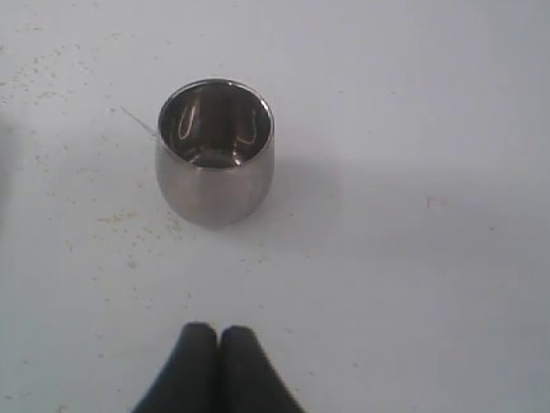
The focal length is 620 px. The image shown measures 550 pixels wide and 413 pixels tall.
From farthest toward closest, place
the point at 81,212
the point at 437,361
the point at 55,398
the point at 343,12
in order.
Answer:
the point at 343,12, the point at 81,212, the point at 437,361, the point at 55,398

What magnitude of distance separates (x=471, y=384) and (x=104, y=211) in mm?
251

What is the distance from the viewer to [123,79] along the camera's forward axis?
47.4cm

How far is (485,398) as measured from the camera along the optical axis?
14.50 inches

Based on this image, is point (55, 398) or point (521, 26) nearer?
point (55, 398)

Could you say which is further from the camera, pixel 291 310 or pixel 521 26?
pixel 521 26

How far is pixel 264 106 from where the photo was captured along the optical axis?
36.5cm

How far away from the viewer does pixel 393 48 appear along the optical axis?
508mm

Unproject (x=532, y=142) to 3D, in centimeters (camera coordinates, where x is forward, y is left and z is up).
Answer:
(46.8, -18.3, 4.5)

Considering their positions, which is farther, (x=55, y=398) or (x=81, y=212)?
(x=81, y=212)

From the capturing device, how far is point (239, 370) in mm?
97

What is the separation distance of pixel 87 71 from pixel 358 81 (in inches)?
8.25

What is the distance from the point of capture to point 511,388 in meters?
0.373

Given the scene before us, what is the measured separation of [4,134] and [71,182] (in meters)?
0.068

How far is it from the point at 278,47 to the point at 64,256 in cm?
23.6

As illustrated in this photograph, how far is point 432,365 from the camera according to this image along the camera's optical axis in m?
0.376

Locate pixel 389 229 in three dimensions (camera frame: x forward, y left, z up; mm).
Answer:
(422, -75, -15)

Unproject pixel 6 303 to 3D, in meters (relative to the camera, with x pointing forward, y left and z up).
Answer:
(0.375, 0.165, -0.059)

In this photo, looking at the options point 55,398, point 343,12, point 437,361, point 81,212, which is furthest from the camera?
point 343,12

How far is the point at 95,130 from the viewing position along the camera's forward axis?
0.448m

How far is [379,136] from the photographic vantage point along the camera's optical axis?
18.18 inches

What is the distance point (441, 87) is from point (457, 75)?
1.9cm

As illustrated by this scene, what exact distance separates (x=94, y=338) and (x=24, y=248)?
80 millimetres
